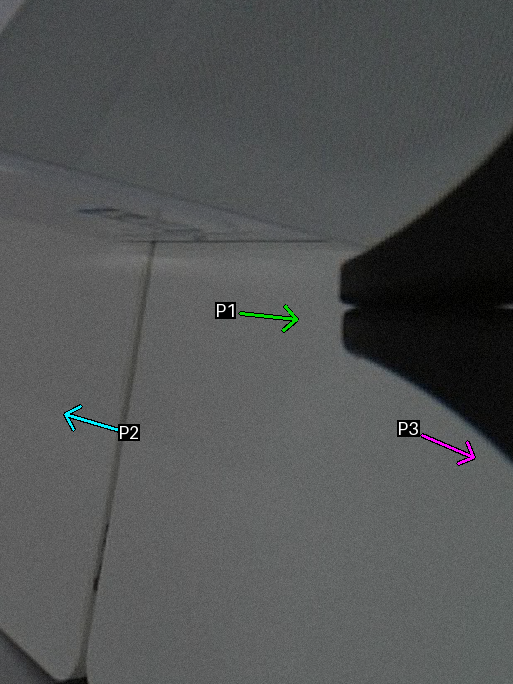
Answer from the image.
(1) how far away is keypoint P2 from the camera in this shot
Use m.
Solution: about 0.667m
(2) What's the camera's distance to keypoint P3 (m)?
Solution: about 0.389m
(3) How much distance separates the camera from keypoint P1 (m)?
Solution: about 0.480m
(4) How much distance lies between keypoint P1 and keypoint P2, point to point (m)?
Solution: about 0.244m
